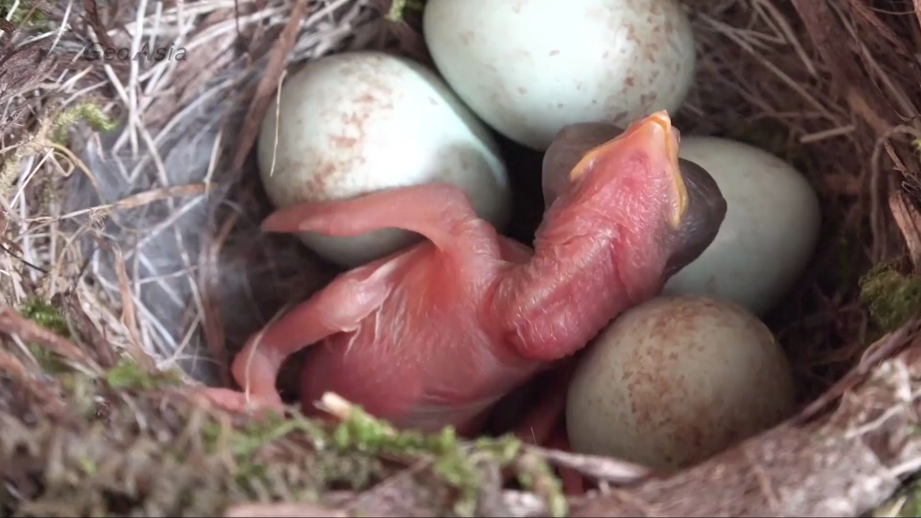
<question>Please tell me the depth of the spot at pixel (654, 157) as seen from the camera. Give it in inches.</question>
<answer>3.5 in</answer>
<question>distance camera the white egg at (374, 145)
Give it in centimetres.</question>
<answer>9.6 cm</answer>
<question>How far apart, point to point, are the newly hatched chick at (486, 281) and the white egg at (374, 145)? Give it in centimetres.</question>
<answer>1.3 cm</answer>
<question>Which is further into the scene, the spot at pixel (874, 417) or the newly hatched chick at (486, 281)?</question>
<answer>the newly hatched chick at (486, 281)</answer>
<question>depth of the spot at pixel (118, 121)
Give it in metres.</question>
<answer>0.102 m</answer>
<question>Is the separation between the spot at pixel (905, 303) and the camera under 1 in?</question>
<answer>no</answer>
